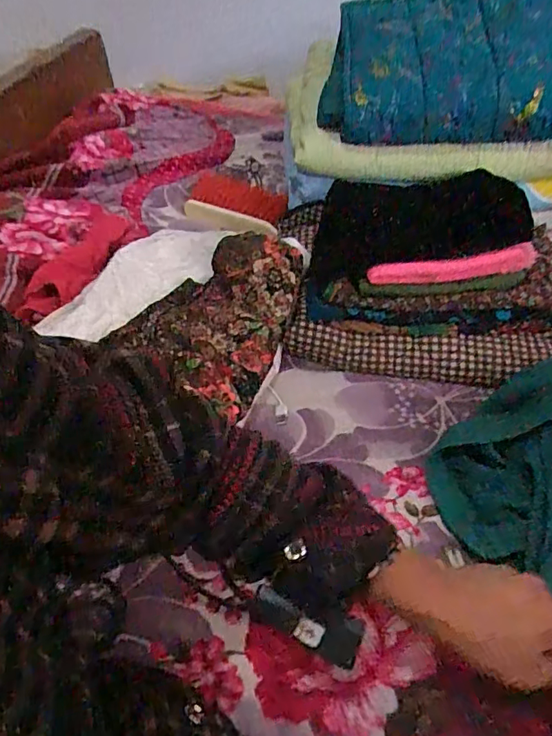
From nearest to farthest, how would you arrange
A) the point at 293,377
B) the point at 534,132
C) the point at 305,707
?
the point at 305,707 < the point at 293,377 < the point at 534,132

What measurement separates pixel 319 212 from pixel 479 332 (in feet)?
1.020

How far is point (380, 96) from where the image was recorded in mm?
721

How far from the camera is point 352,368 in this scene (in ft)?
2.108

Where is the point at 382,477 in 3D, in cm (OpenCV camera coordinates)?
(11.2, 11.6, 54.9)

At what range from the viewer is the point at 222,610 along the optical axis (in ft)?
1.523

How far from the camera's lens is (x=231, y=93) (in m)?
1.241

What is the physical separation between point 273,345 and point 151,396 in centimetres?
18.4

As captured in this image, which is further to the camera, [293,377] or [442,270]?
[293,377]

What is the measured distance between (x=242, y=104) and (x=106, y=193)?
47.2 centimetres

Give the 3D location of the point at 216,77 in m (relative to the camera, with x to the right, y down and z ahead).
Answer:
(-0.139, -0.683, 1.220)

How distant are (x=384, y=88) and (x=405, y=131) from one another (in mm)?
65

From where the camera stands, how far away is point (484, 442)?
531 millimetres

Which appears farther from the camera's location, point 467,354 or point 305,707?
point 467,354

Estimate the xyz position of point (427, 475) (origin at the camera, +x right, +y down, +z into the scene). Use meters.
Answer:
(0.158, 0.112, 0.541)

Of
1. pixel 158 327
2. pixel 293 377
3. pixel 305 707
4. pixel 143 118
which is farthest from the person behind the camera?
pixel 143 118

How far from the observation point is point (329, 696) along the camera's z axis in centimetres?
40.4

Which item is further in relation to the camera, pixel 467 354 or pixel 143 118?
pixel 143 118

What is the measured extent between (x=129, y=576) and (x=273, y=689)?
0.159 m

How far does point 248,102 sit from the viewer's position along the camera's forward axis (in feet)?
4.001

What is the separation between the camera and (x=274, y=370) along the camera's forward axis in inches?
25.58

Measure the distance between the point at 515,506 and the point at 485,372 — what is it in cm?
17.4

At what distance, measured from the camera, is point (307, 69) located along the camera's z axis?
909mm
